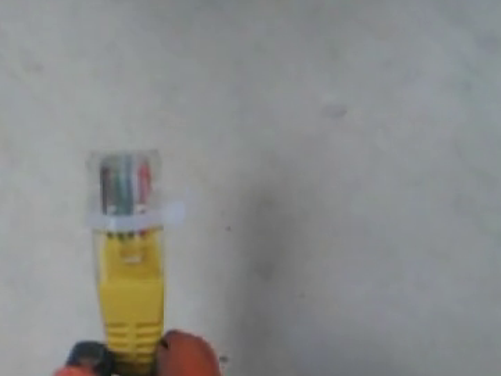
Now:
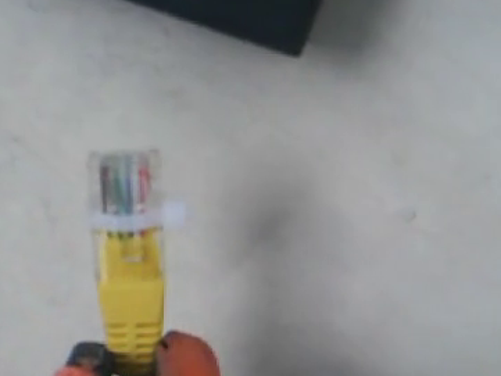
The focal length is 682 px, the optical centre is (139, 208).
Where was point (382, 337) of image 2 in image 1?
[307, 235]
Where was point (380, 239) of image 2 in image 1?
[311, 136]
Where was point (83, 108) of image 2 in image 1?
out of view
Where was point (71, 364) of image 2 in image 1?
on the gripper
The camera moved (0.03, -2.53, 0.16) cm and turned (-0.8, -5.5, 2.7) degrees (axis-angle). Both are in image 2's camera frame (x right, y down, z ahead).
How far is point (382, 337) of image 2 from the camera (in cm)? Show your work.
Same point in image 1: (307, 235)
Lens distortion: small
Without the rotation = (307, 235) rotated by (0.8, 5.5, -2.7) degrees = (379, 216)
Disparity in y = 216 - 337 = -121 px
Pixels from centre = 216 - 208 = 8 px
Depth = (focal length × move down - pixels from centre × move ahead) / disparity = (682 × (-2.53) - 8 × 0.16) / (-121) = (-1725.46 - 1.28) / (-121) = -1726.74 / (-121) = 14.3 cm
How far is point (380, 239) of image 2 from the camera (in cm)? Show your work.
Same point in image 1: (311, 136)
Lens distortion: small
Without the rotation = (311, 136) rotated by (0.8, 5.5, -2.7) degrees = (379, 114)
Disparity in y = 114 - 239 = -125 px
Pixels from centre = 114 - 208 = -94 px
Depth = (focal length × move down - pixels from centre × move ahead) / disparity = (682 × (-2.53) - (-94) × 0.16) / (-125) = (-1725.46 - (-15.04)) / (-125) = -1710.42 / (-125) = 13.7 cm
